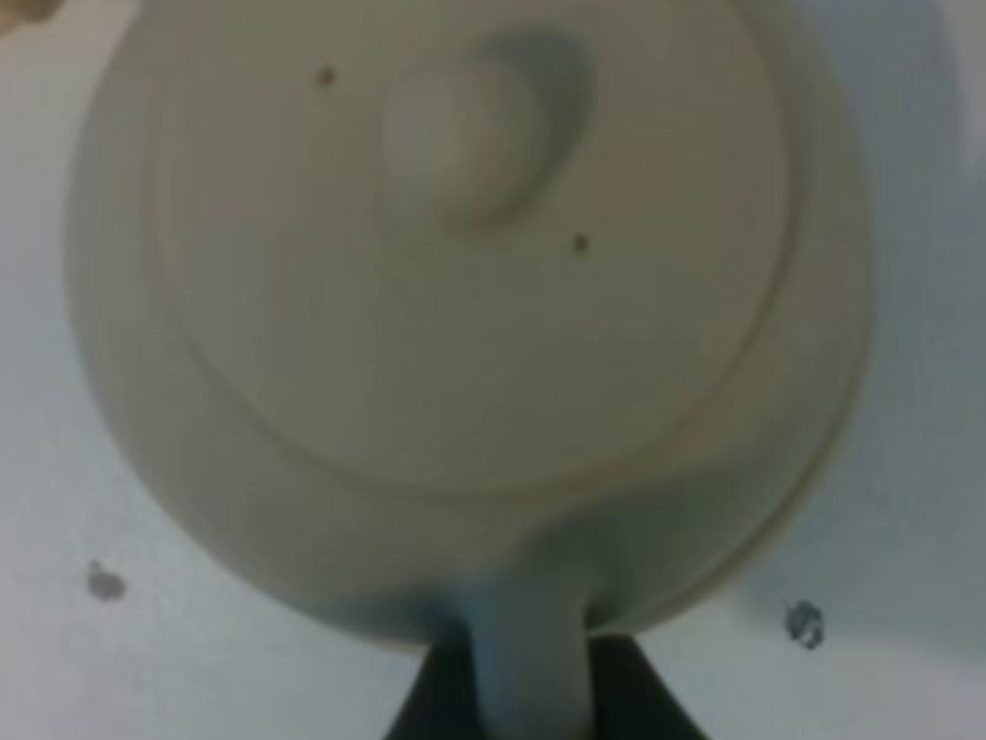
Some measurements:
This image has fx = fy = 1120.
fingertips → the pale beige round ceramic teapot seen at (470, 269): 5.6 cm
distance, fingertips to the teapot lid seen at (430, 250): 5.9 cm
